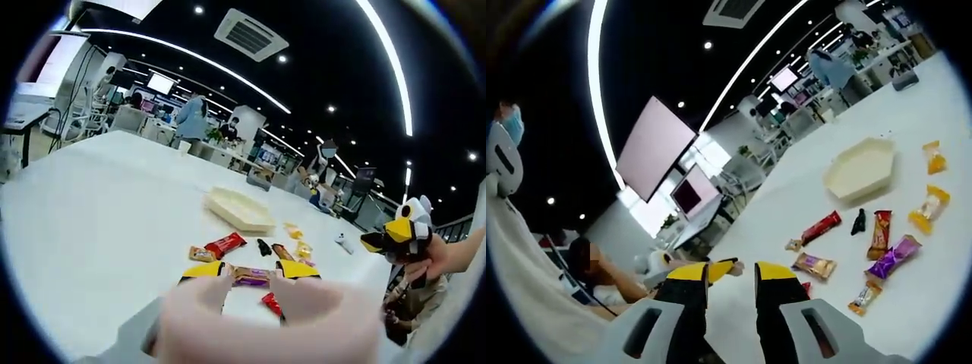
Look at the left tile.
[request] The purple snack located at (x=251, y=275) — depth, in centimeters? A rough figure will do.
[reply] Somewhere near 21 cm.
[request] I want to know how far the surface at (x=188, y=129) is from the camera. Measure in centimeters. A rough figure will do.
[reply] 209 cm or so.
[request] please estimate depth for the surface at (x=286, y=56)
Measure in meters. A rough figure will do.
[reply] Depth: 1.99 m.
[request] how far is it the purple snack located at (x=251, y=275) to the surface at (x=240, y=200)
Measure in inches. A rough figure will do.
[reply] Roughly 13 in.
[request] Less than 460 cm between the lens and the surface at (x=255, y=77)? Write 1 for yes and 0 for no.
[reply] 1
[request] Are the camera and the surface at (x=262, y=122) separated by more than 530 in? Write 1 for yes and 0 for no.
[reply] 0
